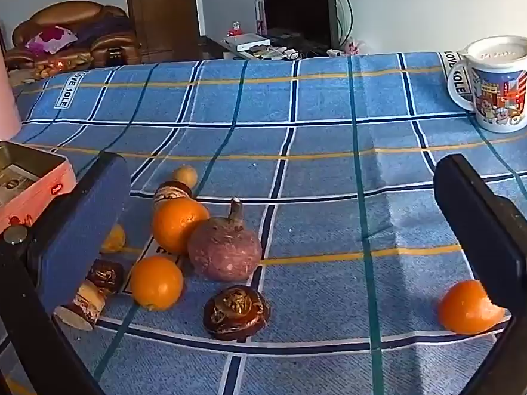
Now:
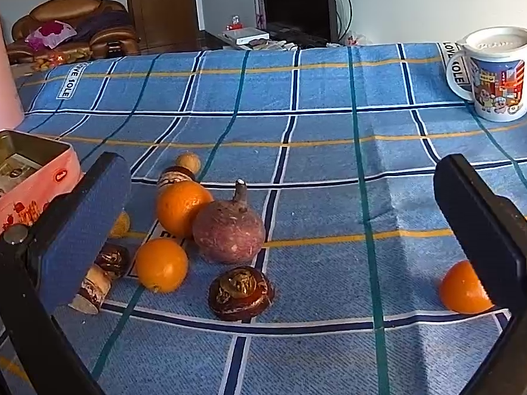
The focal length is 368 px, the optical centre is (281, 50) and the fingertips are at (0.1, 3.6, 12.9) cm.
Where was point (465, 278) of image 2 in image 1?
[464, 299]
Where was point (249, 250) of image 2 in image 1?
[244, 269]
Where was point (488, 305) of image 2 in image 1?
[487, 325]
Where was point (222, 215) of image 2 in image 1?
[218, 234]
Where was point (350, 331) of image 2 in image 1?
[346, 352]
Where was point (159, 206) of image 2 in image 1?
[155, 222]
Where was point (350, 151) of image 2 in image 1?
[349, 165]
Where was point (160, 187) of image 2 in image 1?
[156, 203]
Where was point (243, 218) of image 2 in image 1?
[238, 237]
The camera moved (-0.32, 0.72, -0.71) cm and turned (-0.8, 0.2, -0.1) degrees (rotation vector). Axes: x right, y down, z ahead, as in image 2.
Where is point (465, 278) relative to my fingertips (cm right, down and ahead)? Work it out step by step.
Same point in image 1: (464, 299)
Lens distortion: too large to triangulate
Estimated depth ≈ 15.8 cm
Right of the camera ≈ 10.3 cm
Down from the camera ≈ 12.8 cm
Offset = (right, down, depth) − fingertips = (10.3, 12.8, 15.8) − (0.1, 3.6, 12.9) = (10.2, 9.2, 2.9) cm
Between the fingers? no
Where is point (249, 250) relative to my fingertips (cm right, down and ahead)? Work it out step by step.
Same point in image 1: (244, 269)
Lens distortion: too large to triangulate
Estimated depth ≈ 21.5 cm
Right of the camera ≈ -2.1 cm
Down from the camera ≈ 13.1 cm
Offset = (right, down, depth) − fingertips = (-2.1, 13.1, 21.5) − (0.1, 3.6, 12.9) = (-2.2, 9.5, 8.6) cm
Between the fingers? no
